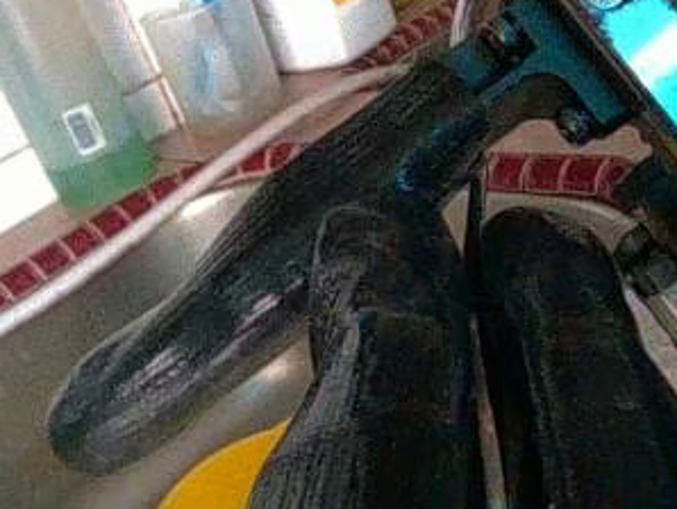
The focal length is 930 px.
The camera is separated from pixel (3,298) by 48.5 centimeters.
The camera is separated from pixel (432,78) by 12.1 centimeters.
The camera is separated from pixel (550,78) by 11.7 centimeters.
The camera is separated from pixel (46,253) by 51.0 centimeters.
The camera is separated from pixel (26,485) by 49.2 centimeters.
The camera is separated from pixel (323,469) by 6.4 centimeters.
